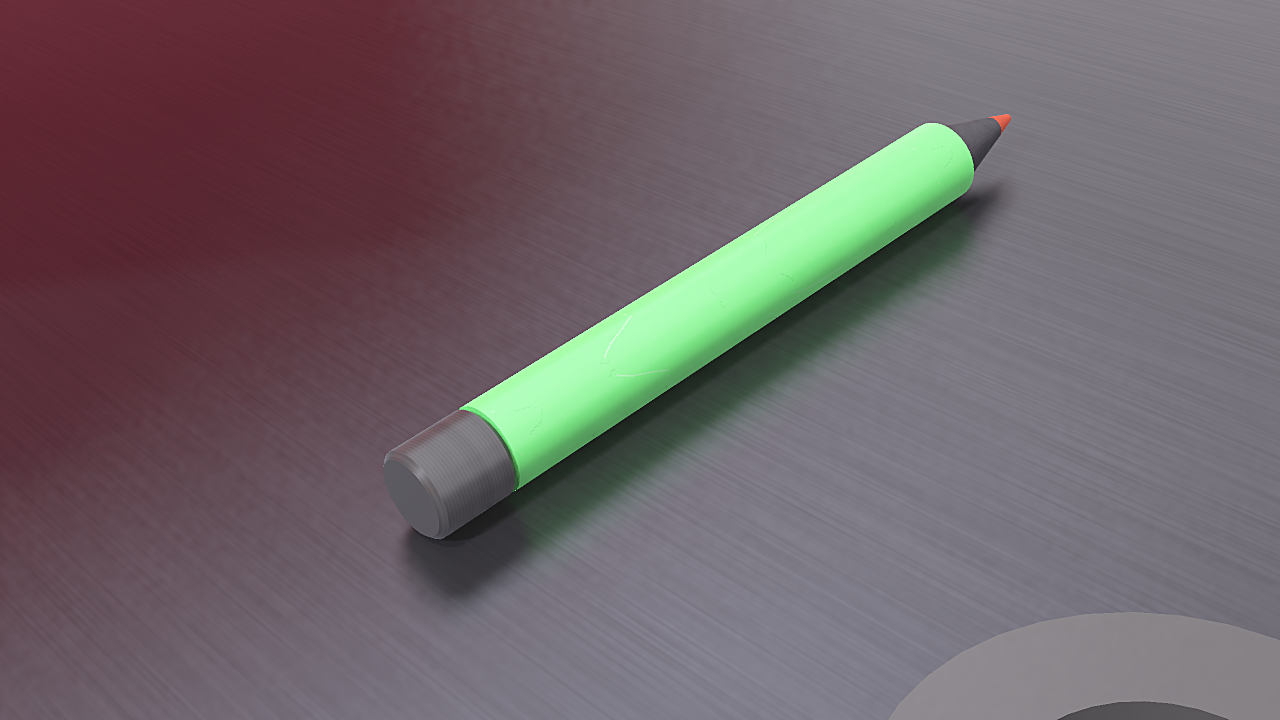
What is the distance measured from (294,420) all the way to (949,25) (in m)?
0.184

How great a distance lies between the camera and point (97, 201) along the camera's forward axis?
1.156ft

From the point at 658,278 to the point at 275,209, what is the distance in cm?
9.0

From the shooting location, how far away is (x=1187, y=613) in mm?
212

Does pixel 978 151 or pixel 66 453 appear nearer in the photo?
pixel 66 453

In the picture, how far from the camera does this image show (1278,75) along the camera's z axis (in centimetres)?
33.3

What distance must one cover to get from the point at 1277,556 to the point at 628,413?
0.097 m

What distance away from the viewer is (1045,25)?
1.205 ft

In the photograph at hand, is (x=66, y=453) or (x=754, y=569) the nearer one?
(x=754, y=569)

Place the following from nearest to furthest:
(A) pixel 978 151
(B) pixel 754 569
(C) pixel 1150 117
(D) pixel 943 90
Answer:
(B) pixel 754 569
(A) pixel 978 151
(C) pixel 1150 117
(D) pixel 943 90

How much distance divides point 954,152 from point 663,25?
0.118 meters

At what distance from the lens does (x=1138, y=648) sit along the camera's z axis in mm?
182

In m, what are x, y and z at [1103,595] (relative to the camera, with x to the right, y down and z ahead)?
(0.061, 0.031, 0.216)

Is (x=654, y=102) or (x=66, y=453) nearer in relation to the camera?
(x=66, y=453)

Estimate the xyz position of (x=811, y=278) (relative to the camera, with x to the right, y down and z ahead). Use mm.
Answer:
(29, -14, 277)

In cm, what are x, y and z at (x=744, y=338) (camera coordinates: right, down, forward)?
(1.7, -0.4, 27.2)

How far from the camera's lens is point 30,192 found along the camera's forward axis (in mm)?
360

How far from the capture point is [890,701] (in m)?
0.205

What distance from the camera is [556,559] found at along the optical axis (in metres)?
0.236

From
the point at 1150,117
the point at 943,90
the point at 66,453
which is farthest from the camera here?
the point at 943,90

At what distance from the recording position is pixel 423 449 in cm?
23.7

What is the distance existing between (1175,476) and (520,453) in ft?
0.310
